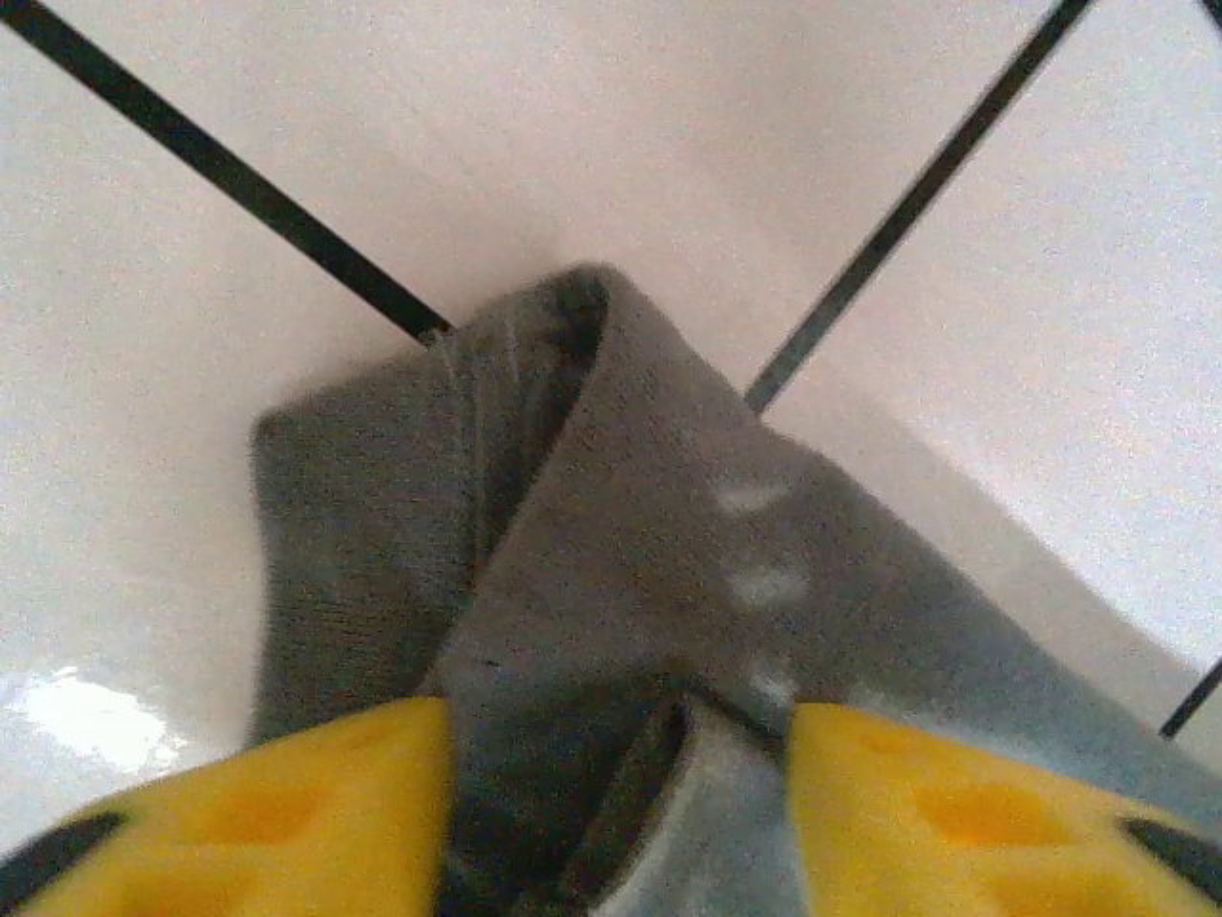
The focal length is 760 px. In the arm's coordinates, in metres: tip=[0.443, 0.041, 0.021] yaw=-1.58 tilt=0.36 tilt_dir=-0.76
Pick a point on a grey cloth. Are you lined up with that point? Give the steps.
Grey cloth: pixel (537, 520)
Spot straight below the gripper: (618, 738)
Error right in the picture ≈ -0.009 m
Error up in the picture ≈ 0.029 m
Picture right, in the arm's axes = (cos(yaw), sin(yaw)) = (cos(-1.58), sin(-1.58)) = (-0.009, -1.000)
Picture up, in the arm's axes = (-sin(yaw), cos(yaw)) = (1.000, -0.009)
Move = error right × picture right + error up × picture up = -0.009 × (-0.009, -1.000) + 0.029 × (1.000, -0.009) = (0.029, 0.009) m
Target = tip + move = (0.443, 0.041) + (0.029, 0.009) = (0.472, 0.050) m
Distance to move = √(0.029² + 0.009²) = 0.030 m
Lined up (within 0.02 m)? 0.030 ≥ 0.02, so no
